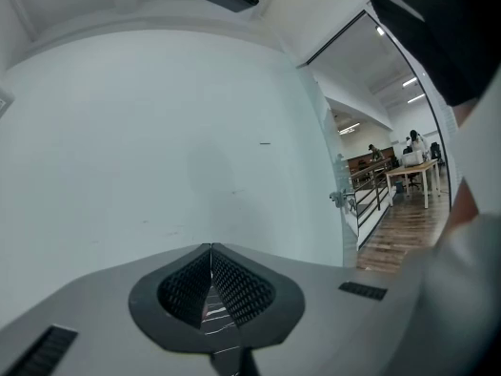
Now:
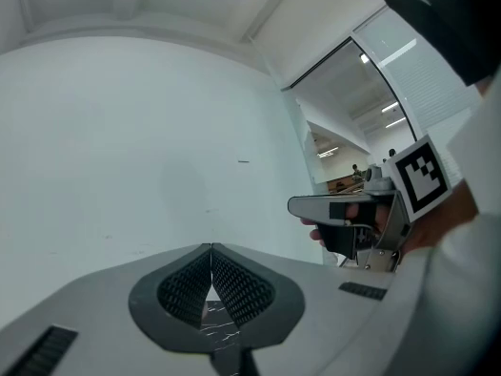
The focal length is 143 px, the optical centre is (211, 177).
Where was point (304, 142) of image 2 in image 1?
[323, 121]
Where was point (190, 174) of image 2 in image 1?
[214, 159]
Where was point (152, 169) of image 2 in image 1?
[180, 157]
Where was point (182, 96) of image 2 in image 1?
[199, 84]
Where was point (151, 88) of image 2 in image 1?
[169, 79]
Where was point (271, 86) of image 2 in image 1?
[287, 64]
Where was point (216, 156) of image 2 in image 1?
[238, 141]
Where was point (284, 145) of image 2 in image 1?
[303, 125]
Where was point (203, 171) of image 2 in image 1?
[227, 156]
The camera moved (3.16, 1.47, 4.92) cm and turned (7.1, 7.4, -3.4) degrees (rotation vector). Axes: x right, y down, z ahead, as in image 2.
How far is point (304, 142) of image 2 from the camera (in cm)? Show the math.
In image 1: (323, 121)
Lens distortion: too large to triangulate
Depth ≈ 125.4 cm
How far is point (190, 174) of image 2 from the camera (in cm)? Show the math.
In image 1: (214, 159)
Lens distortion: small
Without the rotation = (214, 159) rotated by (-7.1, -7.4, 3.4) degrees = (196, 176)
Parallax in x = 196 - 190 = 6 px, too small to triangulate
Depth ≈ 73.4 cm
